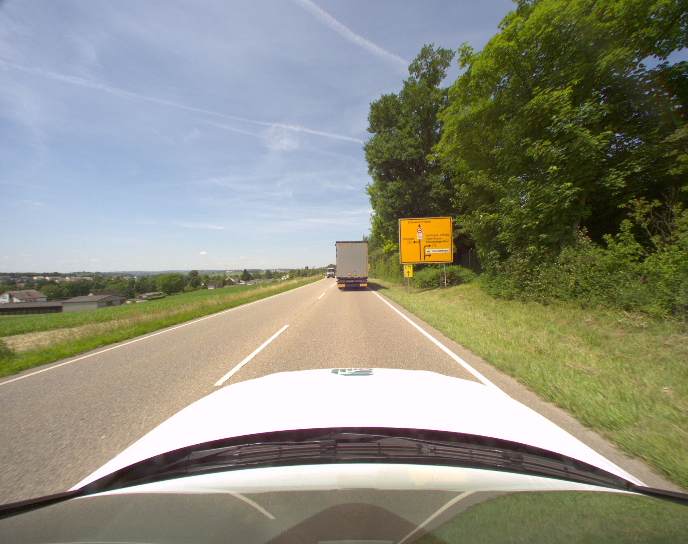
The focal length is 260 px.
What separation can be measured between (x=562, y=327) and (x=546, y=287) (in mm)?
2886

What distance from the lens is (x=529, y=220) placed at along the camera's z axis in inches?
347

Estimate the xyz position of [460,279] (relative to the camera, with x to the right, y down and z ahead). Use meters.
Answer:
(7.75, 0.64, 17.90)

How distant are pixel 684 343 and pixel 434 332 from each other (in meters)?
4.24

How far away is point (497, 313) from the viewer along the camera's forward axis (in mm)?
8606

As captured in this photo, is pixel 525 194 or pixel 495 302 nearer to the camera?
pixel 525 194

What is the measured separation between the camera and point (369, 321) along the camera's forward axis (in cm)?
801

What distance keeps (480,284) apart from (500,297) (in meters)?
3.16

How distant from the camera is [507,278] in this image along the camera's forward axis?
10.9m

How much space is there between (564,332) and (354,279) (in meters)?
18.2

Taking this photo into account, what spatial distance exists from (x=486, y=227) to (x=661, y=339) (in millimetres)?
8176

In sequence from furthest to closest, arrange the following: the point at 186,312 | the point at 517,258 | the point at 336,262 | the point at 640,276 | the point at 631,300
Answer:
the point at 336,262, the point at 186,312, the point at 517,258, the point at 640,276, the point at 631,300

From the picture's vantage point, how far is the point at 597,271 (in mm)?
7360

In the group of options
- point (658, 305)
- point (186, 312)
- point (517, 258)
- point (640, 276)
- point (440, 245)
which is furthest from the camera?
point (440, 245)

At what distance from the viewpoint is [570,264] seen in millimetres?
8023

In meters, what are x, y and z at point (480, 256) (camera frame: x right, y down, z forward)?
(6.98, -0.72, 13.65)

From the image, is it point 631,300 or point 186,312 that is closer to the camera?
point 631,300

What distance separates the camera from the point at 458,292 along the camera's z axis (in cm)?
1426

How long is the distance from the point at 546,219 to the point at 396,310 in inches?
239

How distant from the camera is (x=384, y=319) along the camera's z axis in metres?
8.21

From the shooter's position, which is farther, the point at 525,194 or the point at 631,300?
the point at 525,194

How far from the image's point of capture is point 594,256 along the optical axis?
8.08 metres

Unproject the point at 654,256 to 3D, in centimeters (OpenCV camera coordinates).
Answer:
(684, -31, 576)
